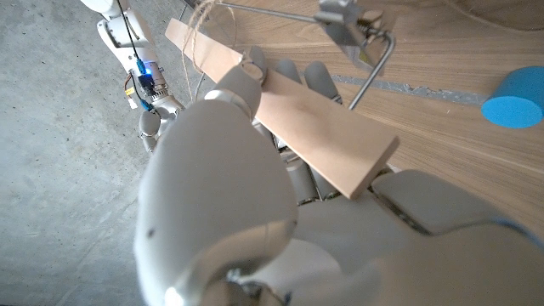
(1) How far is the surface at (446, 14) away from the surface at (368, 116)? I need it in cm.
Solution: 24.0cm.
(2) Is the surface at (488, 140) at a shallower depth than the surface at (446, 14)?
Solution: No.
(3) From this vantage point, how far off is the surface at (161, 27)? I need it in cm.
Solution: 83.8cm.
